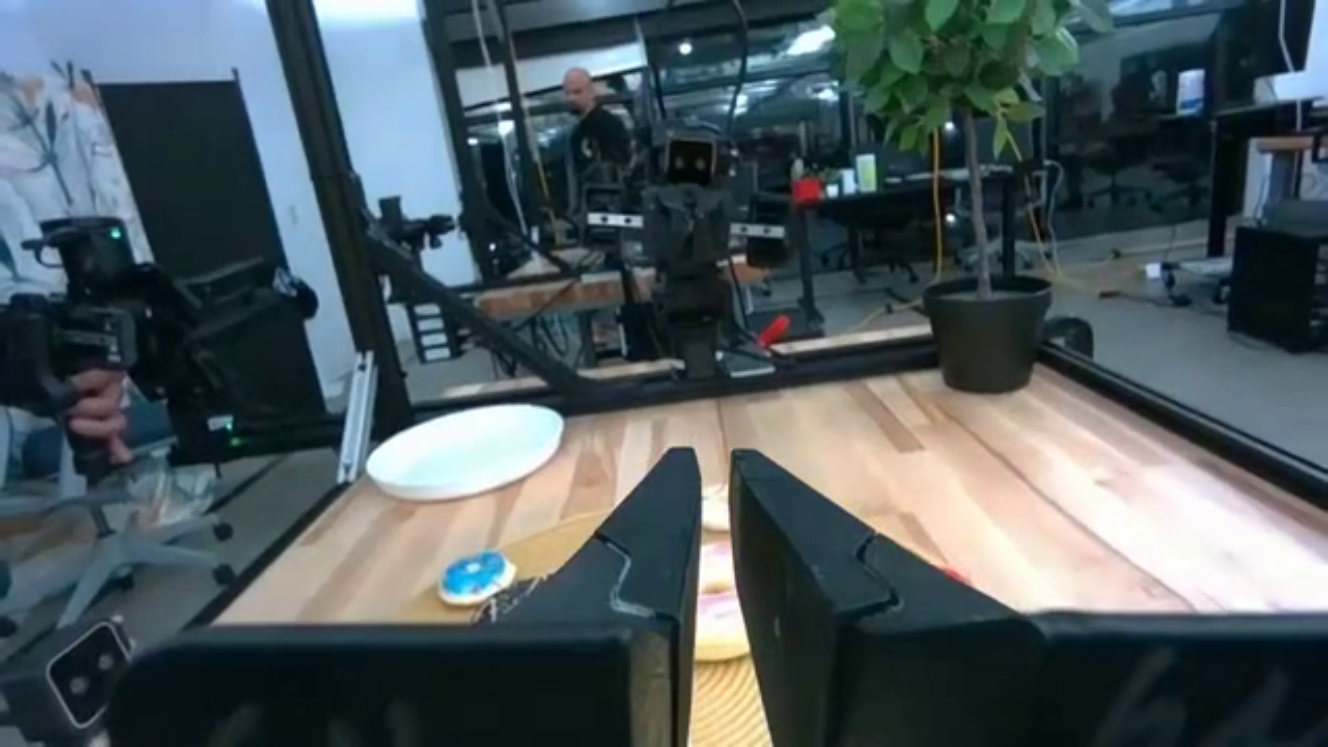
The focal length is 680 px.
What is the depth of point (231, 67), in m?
2.962
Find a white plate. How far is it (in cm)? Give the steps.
Pixel: (467, 453)
Edges: (372, 477), (564, 429)
Apparent size = √((564 − 372)² + (477 − 429)²) = 198 px
Real size ≈ 18.5 cm
Depth = focal length × real size / apparent size = 680 × 18.5 / 198 = 63.5 cm
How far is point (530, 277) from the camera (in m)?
1.859
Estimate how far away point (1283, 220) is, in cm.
288.2
